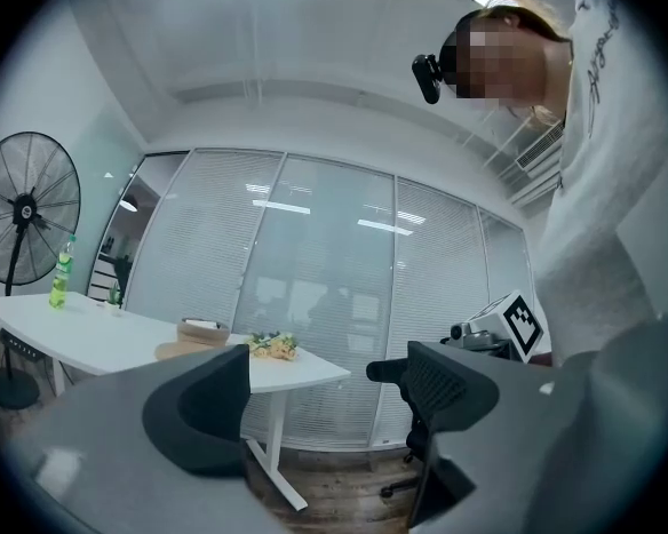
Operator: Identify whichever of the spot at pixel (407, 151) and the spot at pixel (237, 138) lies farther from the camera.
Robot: the spot at pixel (407, 151)
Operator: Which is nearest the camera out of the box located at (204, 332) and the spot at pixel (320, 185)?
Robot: the box located at (204, 332)
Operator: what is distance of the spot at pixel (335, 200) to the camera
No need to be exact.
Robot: 1.4 m
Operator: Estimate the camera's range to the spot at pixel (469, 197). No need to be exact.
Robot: 1.6 m
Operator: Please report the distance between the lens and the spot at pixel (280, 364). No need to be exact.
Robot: 0.6 m
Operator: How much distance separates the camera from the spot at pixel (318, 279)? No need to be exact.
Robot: 1.2 m
